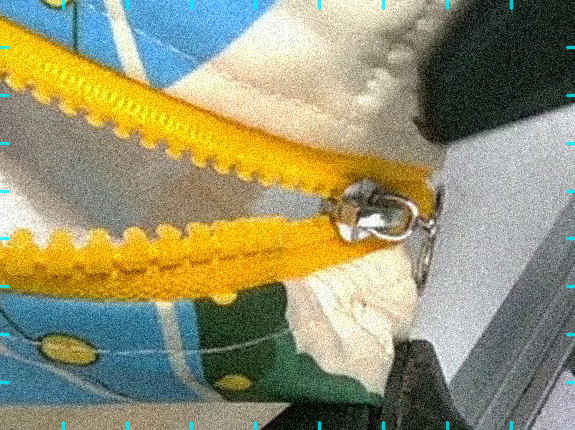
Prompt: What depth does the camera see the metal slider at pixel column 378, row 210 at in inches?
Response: 4.6 inches

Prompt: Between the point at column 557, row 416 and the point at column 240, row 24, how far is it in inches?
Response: 13.3 inches

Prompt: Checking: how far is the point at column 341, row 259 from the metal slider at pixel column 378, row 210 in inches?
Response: 0.4 inches

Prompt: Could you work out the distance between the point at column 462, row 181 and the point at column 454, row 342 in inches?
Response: 3.3 inches

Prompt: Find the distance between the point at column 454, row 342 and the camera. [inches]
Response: 14.7 inches

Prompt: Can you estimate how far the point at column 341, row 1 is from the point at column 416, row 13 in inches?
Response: 0.4 inches

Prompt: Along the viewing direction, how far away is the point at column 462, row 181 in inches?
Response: 15.9 inches

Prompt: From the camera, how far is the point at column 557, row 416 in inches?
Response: 15.5 inches

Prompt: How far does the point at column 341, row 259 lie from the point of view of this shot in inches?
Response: 4.5 inches

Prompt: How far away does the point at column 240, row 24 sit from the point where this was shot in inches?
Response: 4.4 inches

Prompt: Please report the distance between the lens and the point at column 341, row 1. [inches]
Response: 4.4 inches

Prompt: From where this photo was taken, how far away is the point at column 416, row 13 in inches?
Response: 4.4 inches

